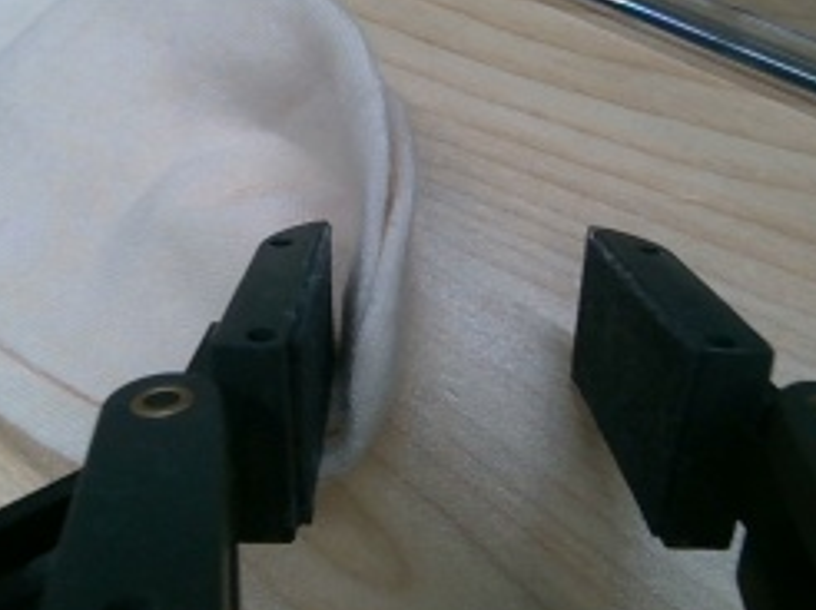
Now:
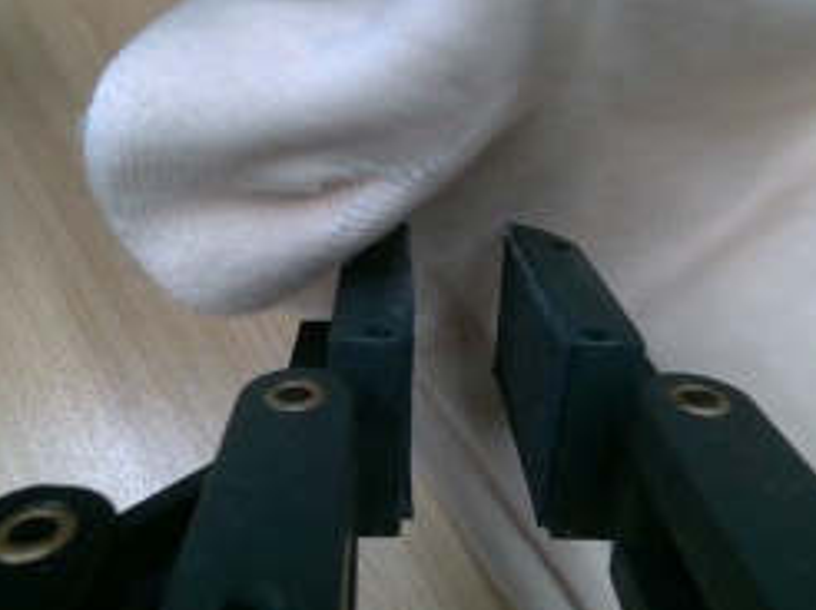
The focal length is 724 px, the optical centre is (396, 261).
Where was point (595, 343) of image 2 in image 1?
on the gripper
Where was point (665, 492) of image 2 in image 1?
on the gripper
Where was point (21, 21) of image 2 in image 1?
out of view
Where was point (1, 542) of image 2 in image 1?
on the gripper
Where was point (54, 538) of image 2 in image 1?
on the gripper
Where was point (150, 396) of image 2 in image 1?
out of view
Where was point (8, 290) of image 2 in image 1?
out of view
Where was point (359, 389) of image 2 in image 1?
on the gripper
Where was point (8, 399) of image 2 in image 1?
out of view
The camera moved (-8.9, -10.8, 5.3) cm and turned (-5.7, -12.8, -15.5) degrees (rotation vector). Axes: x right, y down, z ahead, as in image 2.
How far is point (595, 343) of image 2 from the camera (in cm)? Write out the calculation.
Same point in image 1: it moves with the camera, so can't triangulate
Depth ≈ 7.0 cm
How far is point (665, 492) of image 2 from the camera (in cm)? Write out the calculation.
Same point in image 1: it moves with the camera, so can't triangulate
Depth ≈ 6.1 cm
